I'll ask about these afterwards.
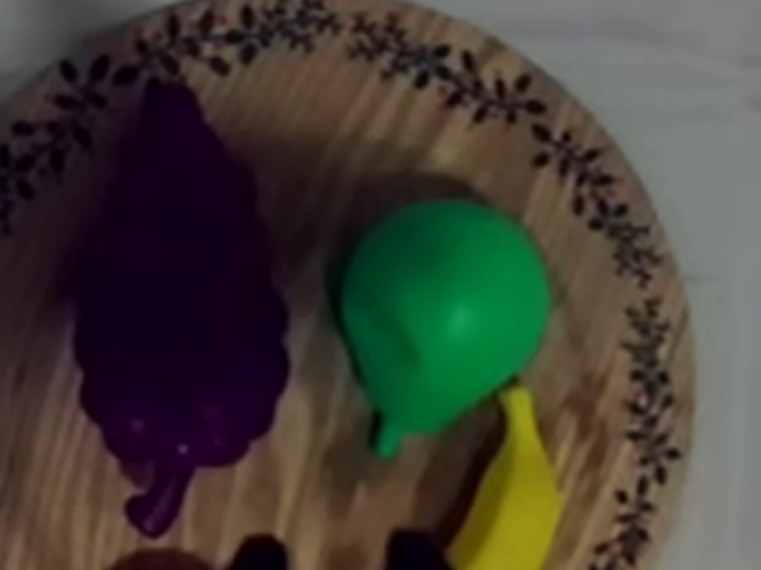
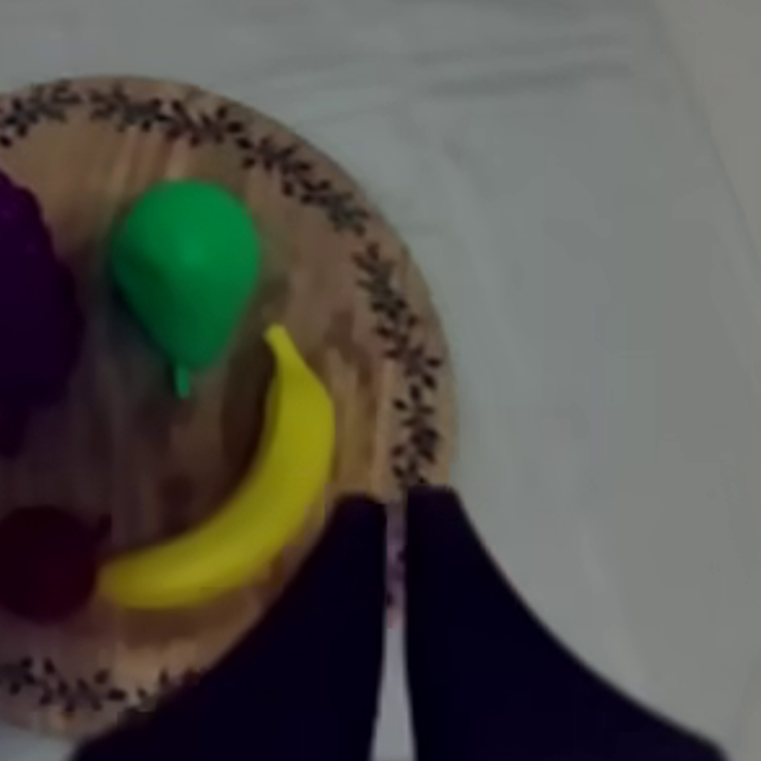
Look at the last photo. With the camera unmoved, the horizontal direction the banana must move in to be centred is right.
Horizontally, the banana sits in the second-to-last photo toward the right.
